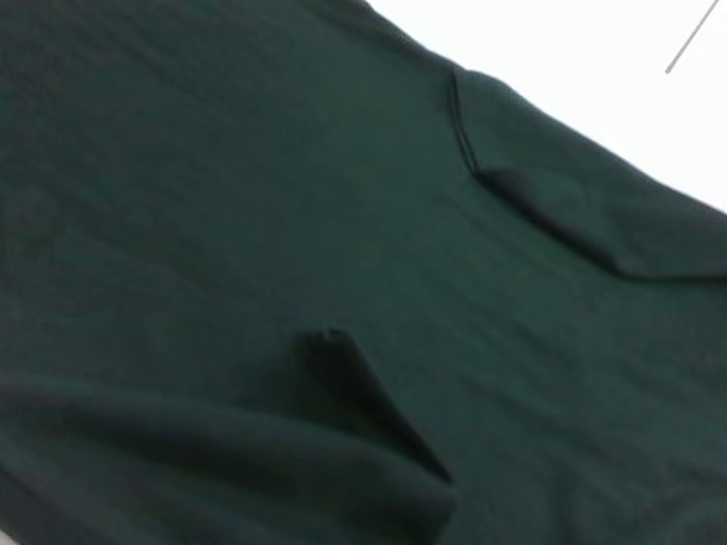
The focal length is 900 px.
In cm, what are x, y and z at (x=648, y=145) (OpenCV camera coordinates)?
(22.3, -10.0, 72.1)

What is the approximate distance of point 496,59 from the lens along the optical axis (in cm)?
72.2

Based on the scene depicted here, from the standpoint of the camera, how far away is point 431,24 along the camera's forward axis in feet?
2.348

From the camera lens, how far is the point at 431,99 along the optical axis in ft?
2.024

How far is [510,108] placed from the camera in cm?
63.5

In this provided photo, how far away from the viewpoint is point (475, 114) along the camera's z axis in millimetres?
616

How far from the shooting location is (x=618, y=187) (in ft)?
2.039

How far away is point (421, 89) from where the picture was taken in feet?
2.034

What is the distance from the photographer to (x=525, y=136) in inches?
24.51

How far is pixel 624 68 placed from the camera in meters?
0.878

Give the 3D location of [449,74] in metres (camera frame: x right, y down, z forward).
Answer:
(0.060, -0.139, 0.638)

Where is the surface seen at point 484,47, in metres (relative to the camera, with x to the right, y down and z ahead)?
(0.096, -0.180, 0.729)
